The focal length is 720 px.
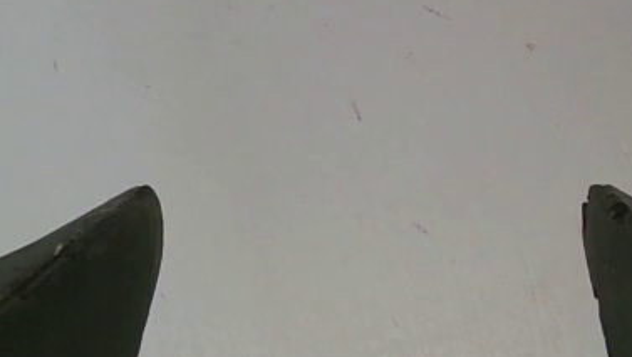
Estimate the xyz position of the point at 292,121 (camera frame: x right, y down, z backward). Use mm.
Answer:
(-11, -29, -358)

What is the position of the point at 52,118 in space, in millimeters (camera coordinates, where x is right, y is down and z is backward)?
(-118, -28, -334)

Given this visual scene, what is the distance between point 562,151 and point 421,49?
3.96 inches

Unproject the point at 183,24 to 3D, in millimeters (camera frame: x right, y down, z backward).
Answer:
(-62, -74, -343)

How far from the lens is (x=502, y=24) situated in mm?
379

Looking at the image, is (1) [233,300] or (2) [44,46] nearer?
(2) [44,46]

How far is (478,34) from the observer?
0.376 meters

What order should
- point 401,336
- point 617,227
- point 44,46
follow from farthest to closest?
point 401,336
point 44,46
point 617,227

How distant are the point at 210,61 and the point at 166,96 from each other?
1.04 inches

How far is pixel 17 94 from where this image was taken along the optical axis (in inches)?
13.00

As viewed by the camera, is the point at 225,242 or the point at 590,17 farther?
the point at 590,17

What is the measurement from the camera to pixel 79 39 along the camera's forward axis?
334 millimetres

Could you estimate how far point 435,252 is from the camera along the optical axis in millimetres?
380

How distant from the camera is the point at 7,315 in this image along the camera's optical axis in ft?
0.302

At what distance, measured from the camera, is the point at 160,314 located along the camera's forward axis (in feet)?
1.155

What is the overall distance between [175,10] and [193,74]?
0.102 feet

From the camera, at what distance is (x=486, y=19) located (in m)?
0.376

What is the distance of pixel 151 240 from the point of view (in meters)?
0.147

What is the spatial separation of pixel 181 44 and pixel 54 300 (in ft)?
0.834

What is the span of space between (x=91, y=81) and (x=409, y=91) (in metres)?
0.155

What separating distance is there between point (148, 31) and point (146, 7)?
0.036ft

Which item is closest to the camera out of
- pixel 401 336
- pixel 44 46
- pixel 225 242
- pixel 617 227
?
pixel 617 227
